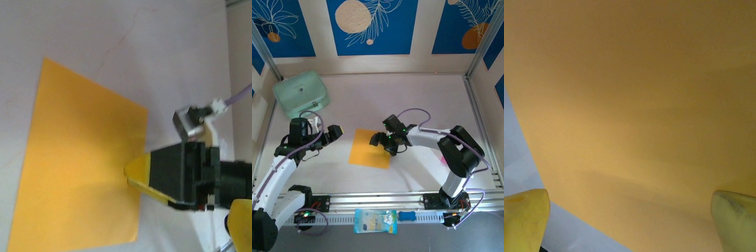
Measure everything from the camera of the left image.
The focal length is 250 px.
Distance from the fingertips to the paper near (81, 184): 192mm.
